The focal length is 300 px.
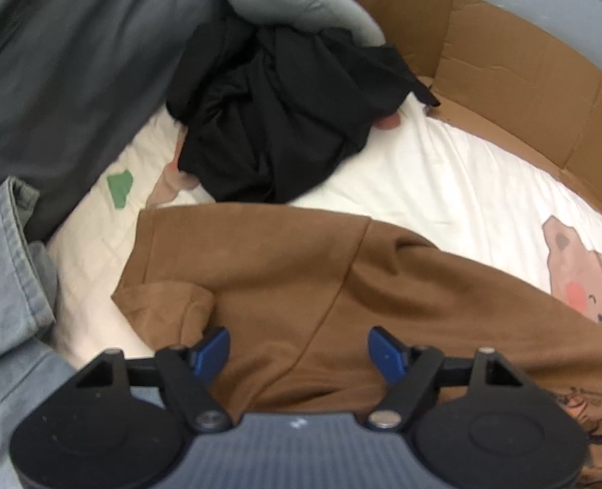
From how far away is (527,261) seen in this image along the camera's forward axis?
23.7cm

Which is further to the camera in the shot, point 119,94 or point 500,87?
point 500,87

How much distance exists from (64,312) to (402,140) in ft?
1.242

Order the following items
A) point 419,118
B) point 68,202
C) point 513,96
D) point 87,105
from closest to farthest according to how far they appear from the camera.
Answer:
point 87,105 → point 68,202 → point 419,118 → point 513,96

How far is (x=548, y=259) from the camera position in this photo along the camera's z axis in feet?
0.785

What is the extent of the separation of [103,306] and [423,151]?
1.149ft

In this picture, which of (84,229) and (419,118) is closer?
(84,229)

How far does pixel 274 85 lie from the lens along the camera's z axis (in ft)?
0.861

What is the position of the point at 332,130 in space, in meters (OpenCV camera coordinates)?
(0.028, -0.104, 0.254)

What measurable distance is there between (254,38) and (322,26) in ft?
0.269

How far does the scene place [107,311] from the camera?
205mm

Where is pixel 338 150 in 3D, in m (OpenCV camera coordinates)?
(0.034, -0.086, 0.259)

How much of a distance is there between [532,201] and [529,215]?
0.032m

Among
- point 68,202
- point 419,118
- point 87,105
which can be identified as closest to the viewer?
point 87,105

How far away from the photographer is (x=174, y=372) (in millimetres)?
76

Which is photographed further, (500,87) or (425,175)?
(500,87)

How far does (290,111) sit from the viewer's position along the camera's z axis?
25.8 cm

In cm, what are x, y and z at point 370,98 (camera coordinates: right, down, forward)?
(6.6, -14.1, 25.4)

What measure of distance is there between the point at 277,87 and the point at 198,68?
92 millimetres

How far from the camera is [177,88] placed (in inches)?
10.38

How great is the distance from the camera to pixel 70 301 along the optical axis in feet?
0.687

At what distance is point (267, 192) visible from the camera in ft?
0.813

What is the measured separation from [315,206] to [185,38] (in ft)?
0.837
